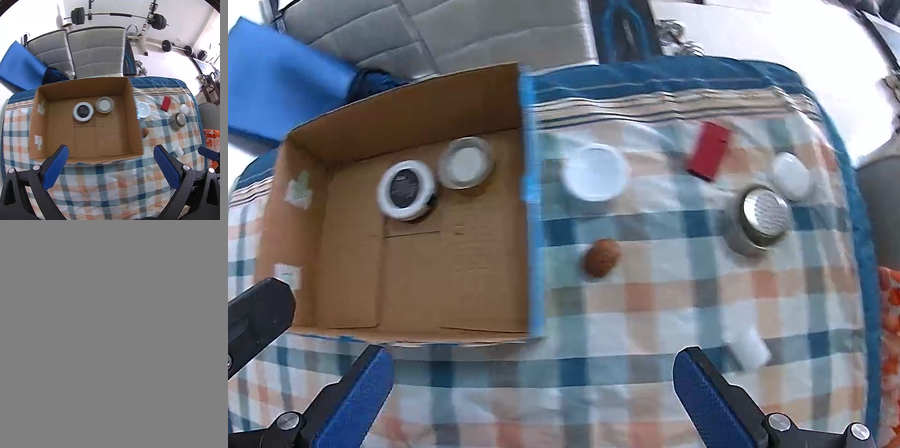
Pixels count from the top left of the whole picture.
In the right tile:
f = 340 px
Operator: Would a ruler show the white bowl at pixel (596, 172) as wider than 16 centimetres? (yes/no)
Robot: No.
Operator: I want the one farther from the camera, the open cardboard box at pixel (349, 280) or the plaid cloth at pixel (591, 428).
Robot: The open cardboard box.
